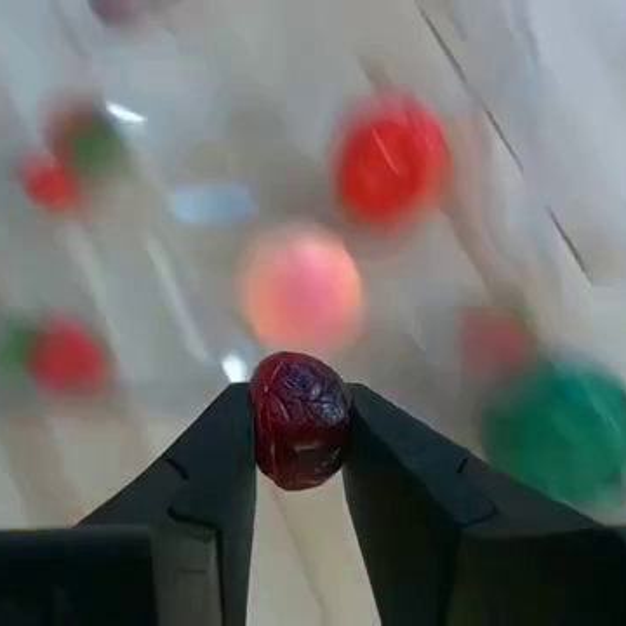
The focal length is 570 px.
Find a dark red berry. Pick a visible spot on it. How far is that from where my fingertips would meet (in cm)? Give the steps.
Where the fingertips would meet: pixel (312, 407), depth ~ 10.9 cm
Dark red berry: pixel (299, 418), depth ~ 9.1 cm
Forward = object depth - fingertip depth = 9.1 - 10.9 = -1.8 cm
Right of the fingertips ~ -0.4 cm
Down from the fingertips ~ -0.1 cm
Straight-line distance = sqrt(forward**2 + right**2 + down**2) = sqrt((-1.8)**2 + (-0.4)**2 + (-0.1)**2) = 1.8 cm
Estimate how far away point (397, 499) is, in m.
0.076
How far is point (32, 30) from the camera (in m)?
0.322
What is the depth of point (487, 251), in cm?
27.6
